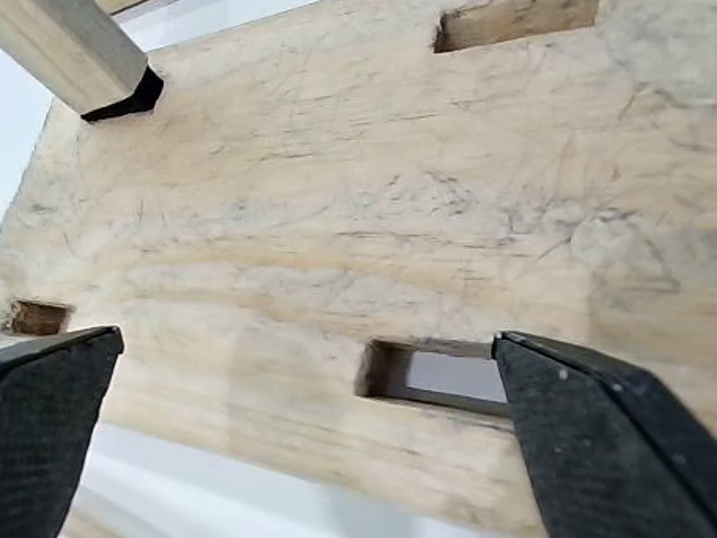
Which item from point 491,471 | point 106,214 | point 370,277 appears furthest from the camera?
point 106,214

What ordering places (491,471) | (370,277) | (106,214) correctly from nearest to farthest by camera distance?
(491,471) < (370,277) < (106,214)

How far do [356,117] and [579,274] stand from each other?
77 millimetres

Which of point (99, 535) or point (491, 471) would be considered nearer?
point (491, 471)

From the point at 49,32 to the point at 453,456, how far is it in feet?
0.596

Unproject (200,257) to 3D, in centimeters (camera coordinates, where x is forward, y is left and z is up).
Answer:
(14.4, 4.9, 0.4)

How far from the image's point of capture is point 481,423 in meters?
0.100

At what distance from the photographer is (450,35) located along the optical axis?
15.6 centimetres

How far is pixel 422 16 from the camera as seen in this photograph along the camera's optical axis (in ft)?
0.502

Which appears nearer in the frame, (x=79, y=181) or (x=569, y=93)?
(x=569, y=93)

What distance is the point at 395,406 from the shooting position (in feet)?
0.351

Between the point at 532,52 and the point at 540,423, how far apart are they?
9.9 centimetres

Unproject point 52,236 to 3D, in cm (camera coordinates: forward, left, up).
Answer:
(17.5, 11.6, 1.2)

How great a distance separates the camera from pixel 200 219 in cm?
15.1

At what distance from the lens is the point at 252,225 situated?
14.3 cm

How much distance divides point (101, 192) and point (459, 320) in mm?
142

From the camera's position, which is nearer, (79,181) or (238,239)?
(238,239)

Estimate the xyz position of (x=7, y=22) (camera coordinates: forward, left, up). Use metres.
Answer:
(0.158, 0.117, 0.081)

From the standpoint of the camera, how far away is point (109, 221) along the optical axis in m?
0.167

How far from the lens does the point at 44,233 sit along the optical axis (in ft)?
0.583

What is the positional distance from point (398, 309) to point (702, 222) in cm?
6.4

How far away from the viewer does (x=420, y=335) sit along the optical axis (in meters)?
0.112

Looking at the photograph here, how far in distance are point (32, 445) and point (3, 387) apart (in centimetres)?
1.1
